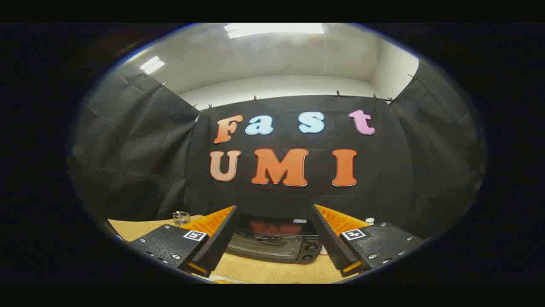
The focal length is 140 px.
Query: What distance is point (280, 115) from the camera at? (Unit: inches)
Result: 38.6 inches
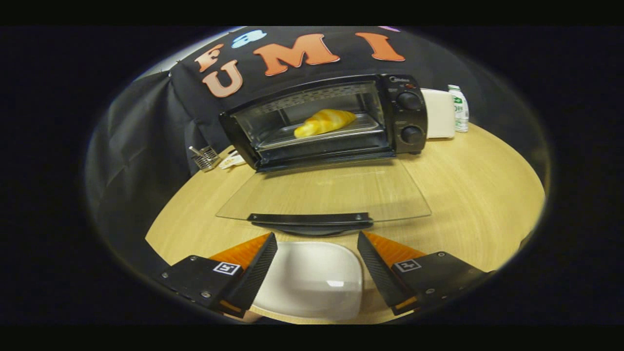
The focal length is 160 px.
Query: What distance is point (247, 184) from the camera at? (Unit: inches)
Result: 13.7 inches
